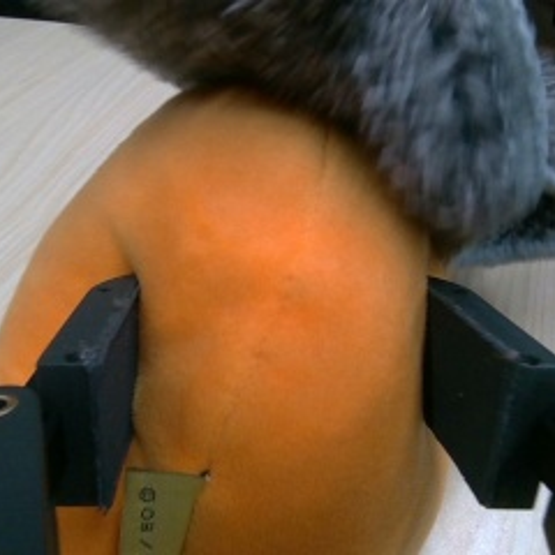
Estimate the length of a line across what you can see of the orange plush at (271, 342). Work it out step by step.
Physical size ≈ 5.6 cm
Edge pixels: (165, 470), (392, 199)
Size in pixels = √((392 - 165)² + (470 - 199)²) = 354 px
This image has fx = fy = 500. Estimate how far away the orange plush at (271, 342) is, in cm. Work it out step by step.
Distance = focal length × physical size / size in pixels = 500 × 5.6 / 354 = 7.9 cm
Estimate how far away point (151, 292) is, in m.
0.08
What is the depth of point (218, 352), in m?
0.07
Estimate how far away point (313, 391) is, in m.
0.07
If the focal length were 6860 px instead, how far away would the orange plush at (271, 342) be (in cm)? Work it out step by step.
Distance = focal length × physical size / size in pixels = 6860 × 5.6 / 354 = 108.5 cm
